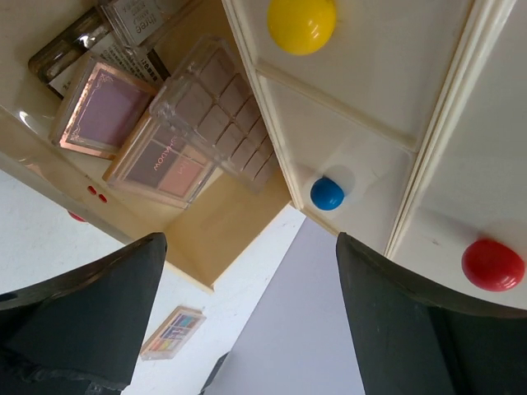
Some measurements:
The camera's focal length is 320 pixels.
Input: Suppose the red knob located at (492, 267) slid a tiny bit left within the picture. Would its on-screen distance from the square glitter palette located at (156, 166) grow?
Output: no
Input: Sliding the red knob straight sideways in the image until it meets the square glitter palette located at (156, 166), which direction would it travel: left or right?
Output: left
